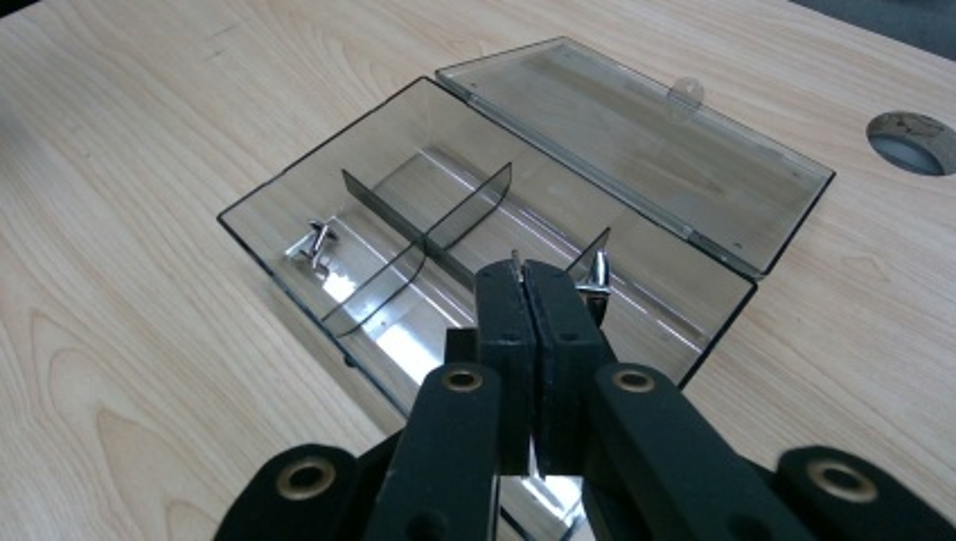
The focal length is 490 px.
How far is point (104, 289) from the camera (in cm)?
24.4
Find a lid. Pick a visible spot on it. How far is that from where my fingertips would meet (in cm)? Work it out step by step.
Where the fingertips would meet: pixel (516, 298), depth ≈ 11.2 cm
Lid: pixel (722, 185), depth ≈ 26.0 cm
Ahead = object depth - fingertip depth = 26.0 - 11.2 = 14.8 cm
Right of the fingertips ≈ 12.2 cm
Down from the fingertips ≈ -5.1 cm
Total distance = √(ahead² + right² + down²) = √(14.8² + 12.2² + (-5.1)²) = 19.8 cm
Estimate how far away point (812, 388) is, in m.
0.203
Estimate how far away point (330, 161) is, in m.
0.233
